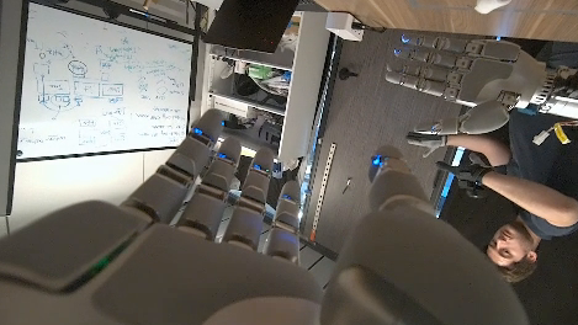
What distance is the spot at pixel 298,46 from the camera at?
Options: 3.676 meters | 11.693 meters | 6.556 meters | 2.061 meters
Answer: 2.061 meters
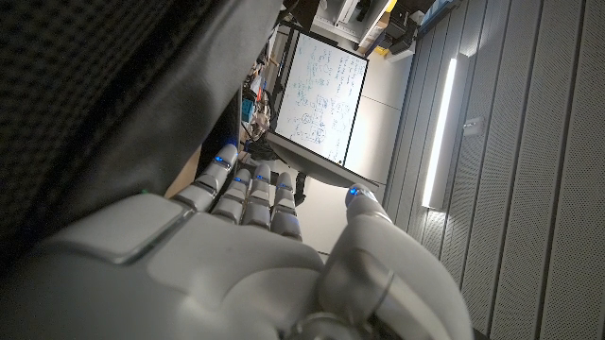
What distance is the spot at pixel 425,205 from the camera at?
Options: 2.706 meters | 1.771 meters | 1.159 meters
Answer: 1.771 meters
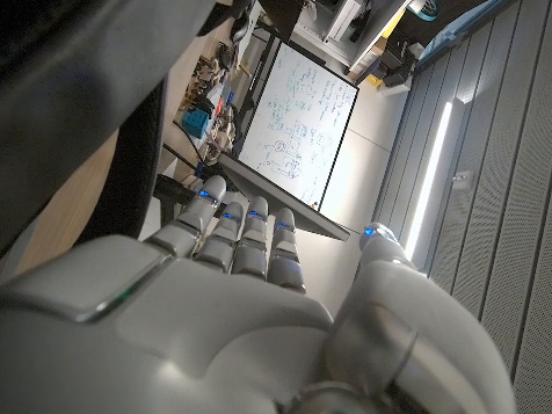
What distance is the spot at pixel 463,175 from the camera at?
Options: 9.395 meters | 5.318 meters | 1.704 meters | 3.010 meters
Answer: 1.704 meters
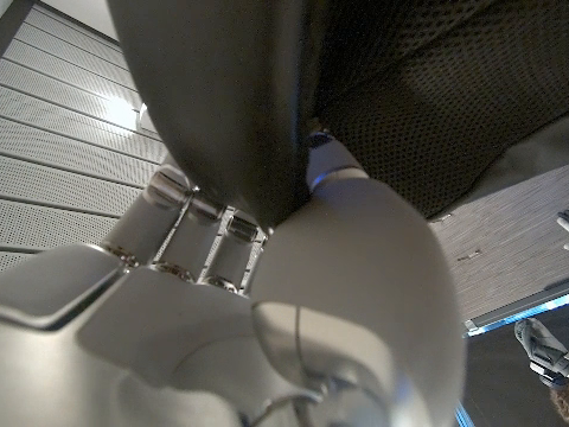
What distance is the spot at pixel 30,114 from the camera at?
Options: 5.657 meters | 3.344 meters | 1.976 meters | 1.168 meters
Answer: 1.168 meters
